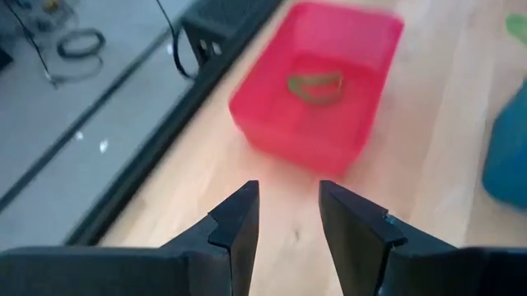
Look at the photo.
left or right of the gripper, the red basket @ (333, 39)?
right
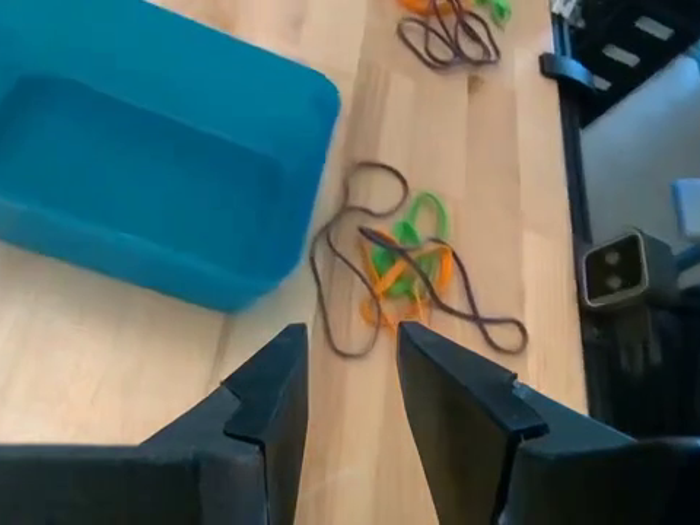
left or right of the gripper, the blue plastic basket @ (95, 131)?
left
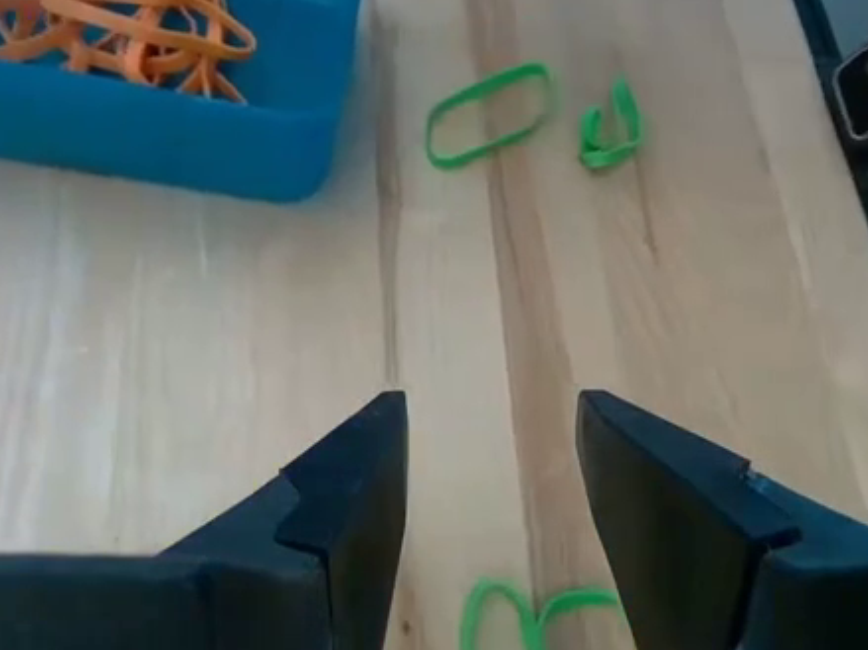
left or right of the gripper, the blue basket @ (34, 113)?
left
